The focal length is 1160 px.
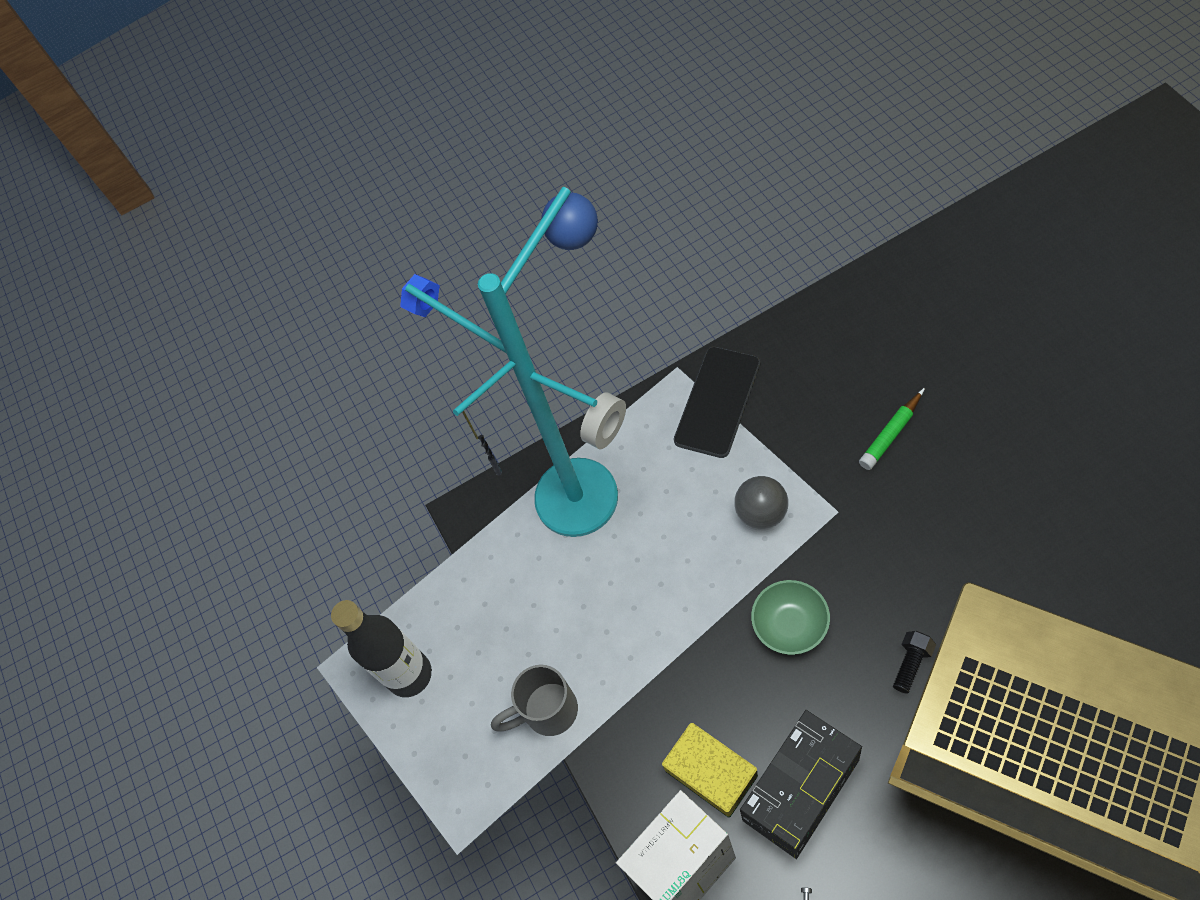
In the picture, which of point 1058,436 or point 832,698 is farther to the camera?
point 1058,436

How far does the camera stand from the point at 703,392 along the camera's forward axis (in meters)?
1.55

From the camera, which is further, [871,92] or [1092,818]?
[871,92]

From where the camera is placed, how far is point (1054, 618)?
1.34 metres

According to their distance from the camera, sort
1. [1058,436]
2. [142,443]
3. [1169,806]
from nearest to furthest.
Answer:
1. [1169,806]
2. [1058,436]
3. [142,443]

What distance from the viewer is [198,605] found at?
2.25 meters

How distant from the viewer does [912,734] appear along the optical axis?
4.293 feet

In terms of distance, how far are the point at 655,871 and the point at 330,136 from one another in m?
2.12

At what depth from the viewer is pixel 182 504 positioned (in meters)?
2.36

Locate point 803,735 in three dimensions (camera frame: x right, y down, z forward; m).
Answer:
(0.222, 0.311, 1.264)

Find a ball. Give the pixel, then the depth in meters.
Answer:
(761,502), 1.407 meters

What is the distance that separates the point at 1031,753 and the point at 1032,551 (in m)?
0.25

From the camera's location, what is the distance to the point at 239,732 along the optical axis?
2121 millimetres

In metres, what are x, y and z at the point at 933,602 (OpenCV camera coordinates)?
(0.398, 0.182, 1.385)

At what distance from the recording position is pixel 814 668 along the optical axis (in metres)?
1.37

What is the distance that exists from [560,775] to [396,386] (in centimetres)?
88.1

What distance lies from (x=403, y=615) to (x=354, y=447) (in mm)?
939

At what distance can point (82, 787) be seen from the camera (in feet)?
6.95
